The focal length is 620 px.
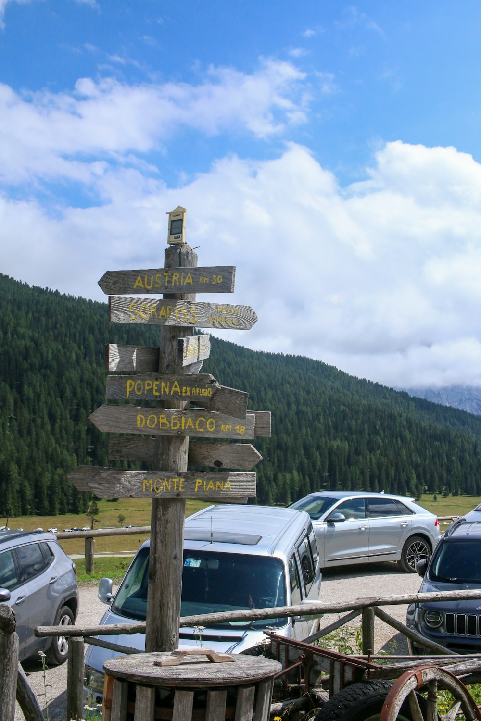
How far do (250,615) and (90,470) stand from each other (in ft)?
5.99

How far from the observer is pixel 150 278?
15.2 feet

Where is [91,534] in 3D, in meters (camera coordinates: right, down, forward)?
(-3.60, 4.20, 14.98)

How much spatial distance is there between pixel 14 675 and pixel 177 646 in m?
1.09

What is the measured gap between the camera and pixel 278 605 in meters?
5.73

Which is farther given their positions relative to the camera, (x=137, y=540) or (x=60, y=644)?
(x=137, y=540)

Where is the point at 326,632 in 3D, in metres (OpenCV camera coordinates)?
(0.71, 2.26, 5.16)

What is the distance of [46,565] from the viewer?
8.56 metres

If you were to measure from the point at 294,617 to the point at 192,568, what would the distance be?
1070 millimetres

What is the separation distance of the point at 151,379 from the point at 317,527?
9.29 m

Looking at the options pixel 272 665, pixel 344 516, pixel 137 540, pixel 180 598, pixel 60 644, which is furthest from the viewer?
pixel 137 540

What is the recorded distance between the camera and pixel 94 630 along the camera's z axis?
4.85 meters

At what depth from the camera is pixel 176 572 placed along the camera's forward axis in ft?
14.0

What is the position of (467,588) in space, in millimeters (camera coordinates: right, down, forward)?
(2878, 2890, 7871)

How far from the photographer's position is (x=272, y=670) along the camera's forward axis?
3107 millimetres

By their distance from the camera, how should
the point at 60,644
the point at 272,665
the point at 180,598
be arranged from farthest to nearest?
the point at 60,644 → the point at 180,598 → the point at 272,665

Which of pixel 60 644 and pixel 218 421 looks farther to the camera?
pixel 60 644

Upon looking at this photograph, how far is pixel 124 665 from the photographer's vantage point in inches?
123

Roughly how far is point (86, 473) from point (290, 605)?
7.55 ft

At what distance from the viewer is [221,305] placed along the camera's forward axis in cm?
463

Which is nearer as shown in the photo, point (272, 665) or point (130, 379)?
point (272, 665)

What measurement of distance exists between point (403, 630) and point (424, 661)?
78 cm

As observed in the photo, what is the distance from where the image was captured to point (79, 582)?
14906 millimetres
